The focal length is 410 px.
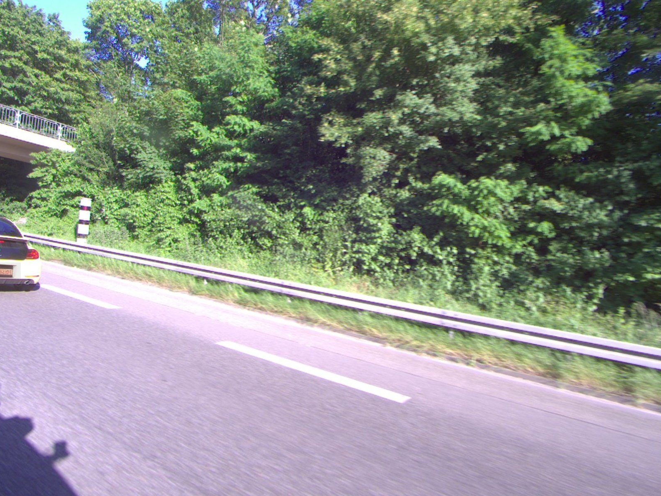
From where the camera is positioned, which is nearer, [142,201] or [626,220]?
[626,220]

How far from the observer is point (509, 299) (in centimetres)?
978

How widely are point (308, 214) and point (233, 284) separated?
12.1 feet

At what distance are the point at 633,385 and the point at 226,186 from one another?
44.2ft

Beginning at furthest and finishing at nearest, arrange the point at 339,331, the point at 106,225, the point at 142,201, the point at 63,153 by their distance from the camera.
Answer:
the point at 63,153 → the point at 106,225 → the point at 142,201 → the point at 339,331

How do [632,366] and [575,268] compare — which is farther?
[575,268]

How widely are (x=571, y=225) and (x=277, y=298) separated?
23.9 ft

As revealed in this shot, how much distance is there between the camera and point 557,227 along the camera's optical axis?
10.2 metres

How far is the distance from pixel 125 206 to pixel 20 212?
49.6 ft

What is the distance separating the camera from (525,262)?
10.3 meters

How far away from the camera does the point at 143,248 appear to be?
16575 millimetres

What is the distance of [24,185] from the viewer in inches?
1195

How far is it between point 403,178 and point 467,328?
19.2ft

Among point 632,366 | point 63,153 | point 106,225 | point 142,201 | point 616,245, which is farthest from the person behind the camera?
point 63,153

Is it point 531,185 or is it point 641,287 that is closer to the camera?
point 641,287

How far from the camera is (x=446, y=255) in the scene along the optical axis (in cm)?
1107

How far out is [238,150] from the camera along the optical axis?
1508 cm

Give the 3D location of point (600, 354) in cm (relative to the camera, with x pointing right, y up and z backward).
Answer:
(433, -165, -641)

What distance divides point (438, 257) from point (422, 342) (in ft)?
12.5

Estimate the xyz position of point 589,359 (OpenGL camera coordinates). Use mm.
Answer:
(4220, -1743, -6529)

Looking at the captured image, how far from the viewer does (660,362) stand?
19.9ft

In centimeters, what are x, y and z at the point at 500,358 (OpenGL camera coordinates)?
(301, -189, -711)

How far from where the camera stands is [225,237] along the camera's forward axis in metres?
15.1
